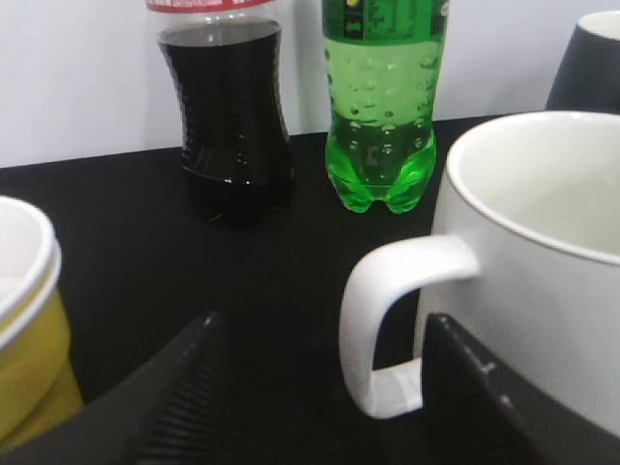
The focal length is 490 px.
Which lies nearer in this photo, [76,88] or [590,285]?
[590,285]

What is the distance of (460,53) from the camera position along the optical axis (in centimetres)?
34.3

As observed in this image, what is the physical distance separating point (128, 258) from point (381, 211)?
0.452 ft

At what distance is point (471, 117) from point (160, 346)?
282 mm

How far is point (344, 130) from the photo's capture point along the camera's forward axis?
258mm

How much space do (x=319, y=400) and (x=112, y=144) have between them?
25.8 cm

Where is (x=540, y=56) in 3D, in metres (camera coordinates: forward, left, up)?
(0.353, -0.167, 0.127)

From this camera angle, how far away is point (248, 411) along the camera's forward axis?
0.578 ft

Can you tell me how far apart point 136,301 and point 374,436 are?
123 mm

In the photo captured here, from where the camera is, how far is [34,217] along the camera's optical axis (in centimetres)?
14.0

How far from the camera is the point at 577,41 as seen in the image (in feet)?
0.849

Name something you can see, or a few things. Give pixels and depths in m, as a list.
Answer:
- yellow paper cup (16, 324): 0.119 m

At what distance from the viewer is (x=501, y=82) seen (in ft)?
1.180

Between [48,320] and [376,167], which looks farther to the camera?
[376,167]

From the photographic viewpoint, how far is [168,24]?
219 mm

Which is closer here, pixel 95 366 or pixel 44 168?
pixel 95 366

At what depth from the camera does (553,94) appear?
11.02 inches

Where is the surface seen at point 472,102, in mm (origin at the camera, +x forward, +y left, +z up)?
(365, -121, 97)
